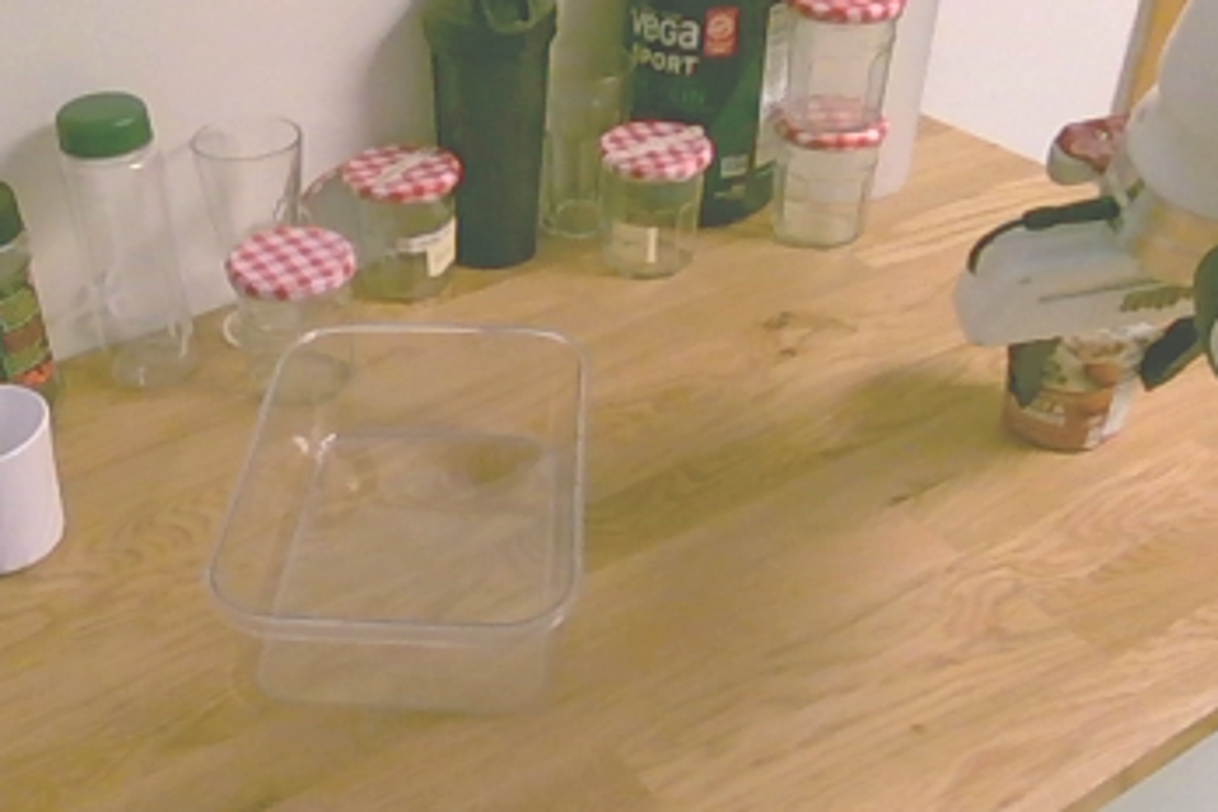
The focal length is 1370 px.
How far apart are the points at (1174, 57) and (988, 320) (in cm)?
16.5
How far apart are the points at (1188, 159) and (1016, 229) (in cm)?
8.2
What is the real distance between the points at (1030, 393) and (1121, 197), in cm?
17.9
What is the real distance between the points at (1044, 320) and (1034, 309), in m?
0.015
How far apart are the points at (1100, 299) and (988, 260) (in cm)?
6.8
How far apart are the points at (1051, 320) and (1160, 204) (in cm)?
10.2
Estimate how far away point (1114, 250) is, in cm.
66.8
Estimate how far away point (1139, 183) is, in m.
0.630
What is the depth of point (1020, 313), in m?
0.708
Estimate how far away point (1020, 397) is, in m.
0.805
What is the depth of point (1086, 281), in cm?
69.2
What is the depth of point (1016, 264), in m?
0.675
